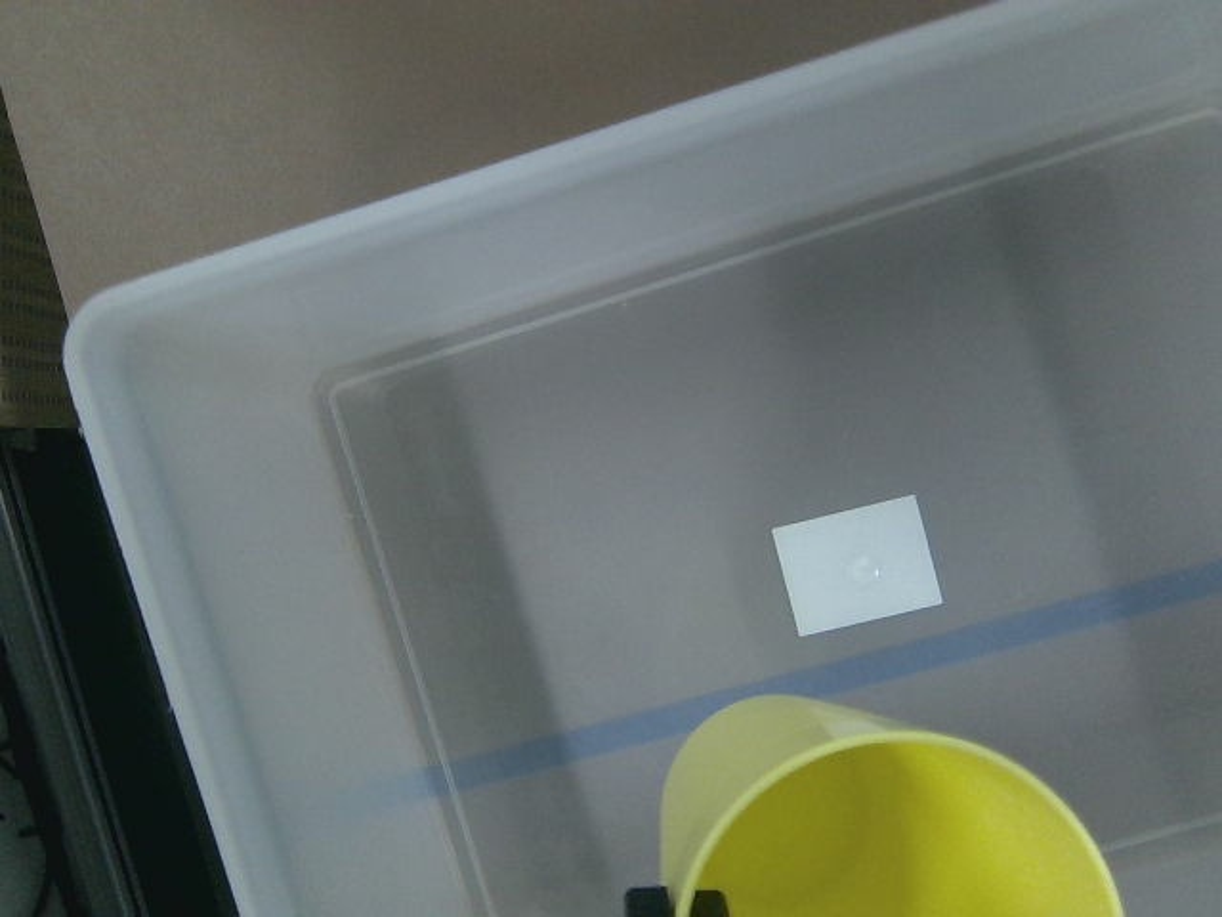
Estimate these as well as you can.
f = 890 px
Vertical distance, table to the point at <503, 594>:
0.0 cm.
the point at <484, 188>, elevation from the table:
9.8 cm.
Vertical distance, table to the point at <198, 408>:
6.2 cm.
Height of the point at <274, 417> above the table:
1.7 cm.
